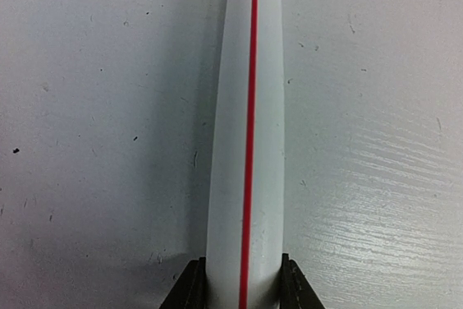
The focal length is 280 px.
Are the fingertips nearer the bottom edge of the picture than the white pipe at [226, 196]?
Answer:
yes
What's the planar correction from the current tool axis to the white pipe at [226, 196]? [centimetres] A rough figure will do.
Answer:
left 1, up 2
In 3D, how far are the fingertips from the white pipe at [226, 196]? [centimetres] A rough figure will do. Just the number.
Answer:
3
